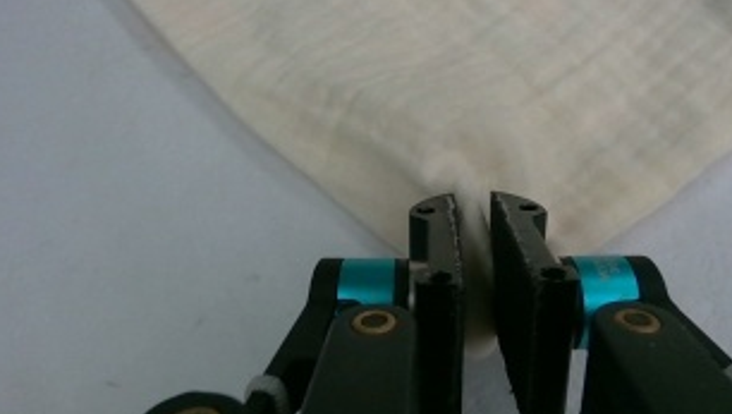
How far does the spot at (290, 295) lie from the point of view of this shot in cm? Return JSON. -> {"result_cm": 11}
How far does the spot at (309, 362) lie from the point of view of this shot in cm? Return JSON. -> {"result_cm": 7}
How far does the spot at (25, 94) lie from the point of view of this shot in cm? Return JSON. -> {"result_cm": 15}
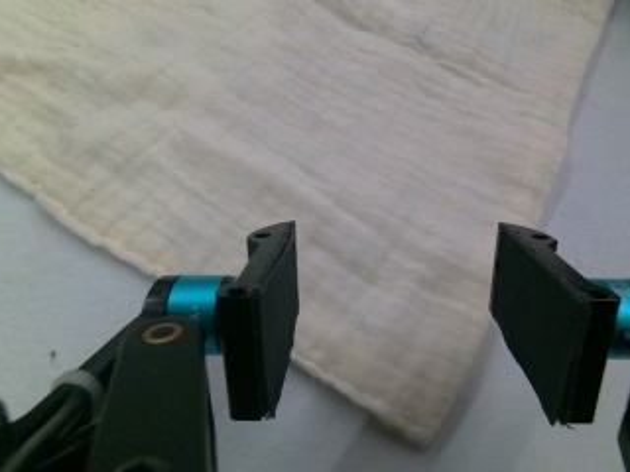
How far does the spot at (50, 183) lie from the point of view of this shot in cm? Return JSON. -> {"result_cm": 14}
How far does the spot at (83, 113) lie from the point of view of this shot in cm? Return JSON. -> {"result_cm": 16}
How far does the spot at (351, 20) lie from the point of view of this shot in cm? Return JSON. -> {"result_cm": 19}
